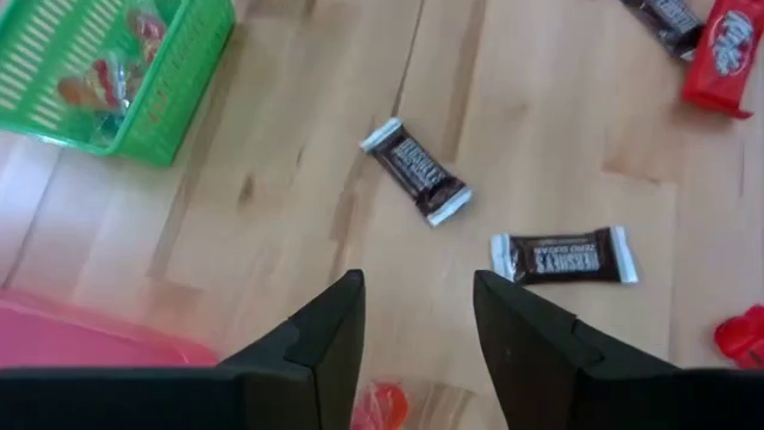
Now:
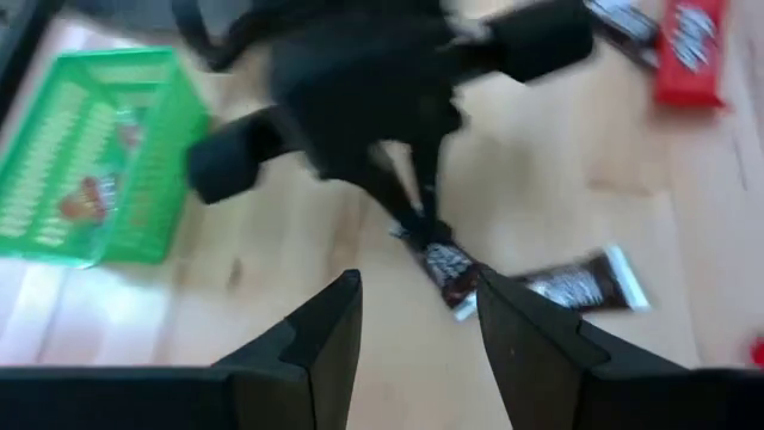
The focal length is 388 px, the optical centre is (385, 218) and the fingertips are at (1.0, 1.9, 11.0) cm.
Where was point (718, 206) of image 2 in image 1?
[716, 206]
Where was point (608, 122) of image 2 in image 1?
[633, 109]
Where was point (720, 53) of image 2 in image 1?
[751, 65]
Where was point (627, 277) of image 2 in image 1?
[624, 255]
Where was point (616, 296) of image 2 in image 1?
[610, 269]
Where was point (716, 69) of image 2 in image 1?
[745, 81]
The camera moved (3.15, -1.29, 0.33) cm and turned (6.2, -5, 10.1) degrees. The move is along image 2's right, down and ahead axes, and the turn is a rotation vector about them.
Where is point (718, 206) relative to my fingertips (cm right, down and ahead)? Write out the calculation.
In image 1: (716, 206)
Lens distortion: small
Corrected for the turn = (716, 206) rotated by (-6.2, 5, -10.1) degrees = (773, 183)
Parallax in x = 773 - 718 = 55 px
Pixels from centre = 773 - 385 = 388 px
Depth = (focal length × move right - pixels from centre × move ahead) / parallax = (388 × 3.15 - 388 × 0.33) / 55 = (1222.2 - 128.04) / 55 = 1094.16 / 55 = 19.9 cm
Right of the camera ≈ 17.3 cm
Down from the camera ≈ -0.7 cm
From the fingertips = (right, down, depth) - fingertips = (17.3, -0.7, 19.9) - (1.0, 1.9, 11.0) = (16.3, -2.6, 8.9) cm
Between the fingers? no
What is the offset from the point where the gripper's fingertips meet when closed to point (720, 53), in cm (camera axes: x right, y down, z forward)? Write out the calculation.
In image 1: (751, 65)
Lens distortion: small
Corrected for the turn = (751, 65) rotated by (-6.2, 5, -10.1) degrees = (769, 34)
Parallax in x = 769 - 720 = 49 px
Pixels from centre = 769 - 385 = 384 px
Depth = (focal length × move right - pixels from centre × move ahead) / parallax = (388 × 3.15 - 384 × 0.33) / 49 = (1222.2 - 126.72) / 49 = 1095.48 / 49 = 22.4 cm
Right of the camera ≈ 19.6 cm
Down from the camera ≈ -9.7 cm
From the fingertips = (right, down, depth) - fingertips = (19.6, -9.7, 22.4) - (1.0, 1.9, 11.0) = (18.6, -11.6, 11.4) cm
Between the fingers? no
